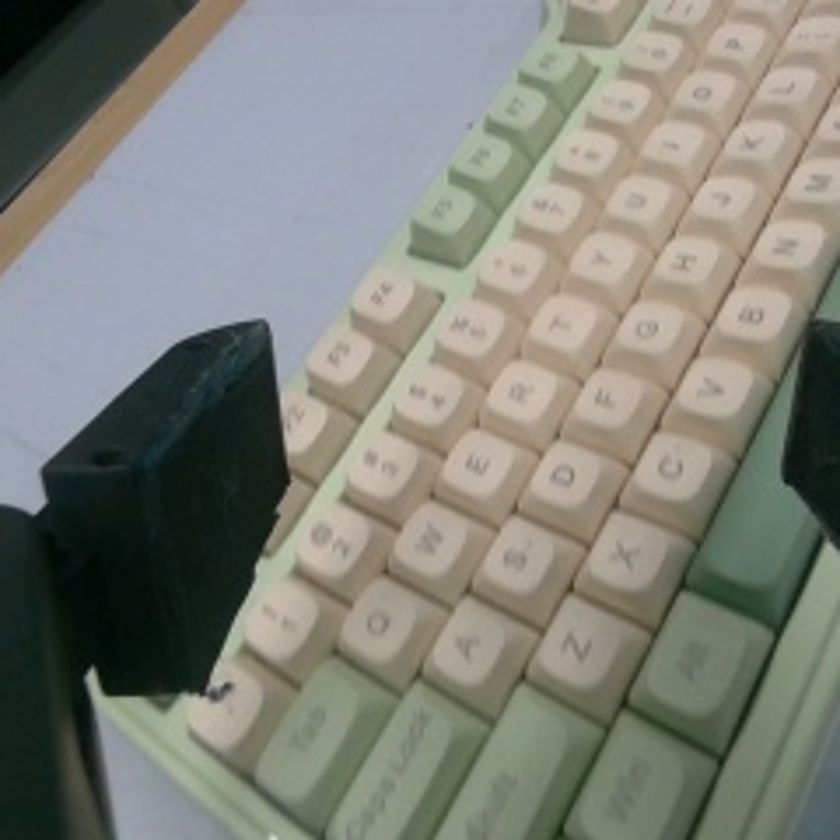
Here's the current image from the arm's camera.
Operator: To slide the letter keys at (579, 435) toward the centre of the photo, which side of it should you push on, right or left?
Robot: right
Operator: To tow the letter keys at (579, 435) further from the centre of the photo, which side of it should the rope be tied to, right or left?
Robot: right
Operator: Pulling the keyboard at (736, 229) to centre it in the picture: is the trailing edge its left or right side?
Robot: right
Operator: Does the left half of the photo contain more or less of the keyboard at (736, 229) than the right half?
Robot: less
